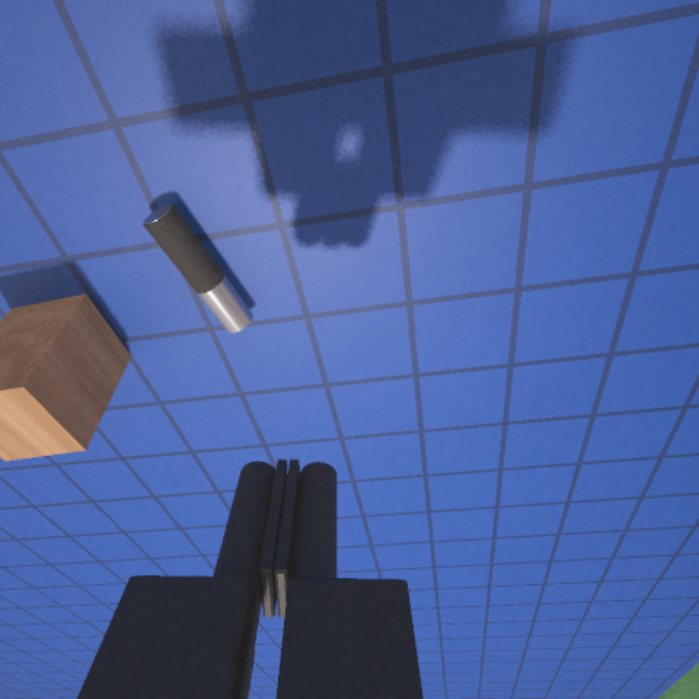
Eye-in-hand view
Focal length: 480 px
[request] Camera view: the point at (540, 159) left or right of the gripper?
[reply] That's right.
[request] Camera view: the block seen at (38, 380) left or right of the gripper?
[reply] That's left.
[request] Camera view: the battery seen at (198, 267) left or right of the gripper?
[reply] That's left.
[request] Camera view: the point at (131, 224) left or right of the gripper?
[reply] That's left.
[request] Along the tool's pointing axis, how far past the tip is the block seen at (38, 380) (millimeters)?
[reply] I'd say 34 mm.
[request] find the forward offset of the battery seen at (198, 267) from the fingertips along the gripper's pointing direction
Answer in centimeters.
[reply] Close to 6 cm.
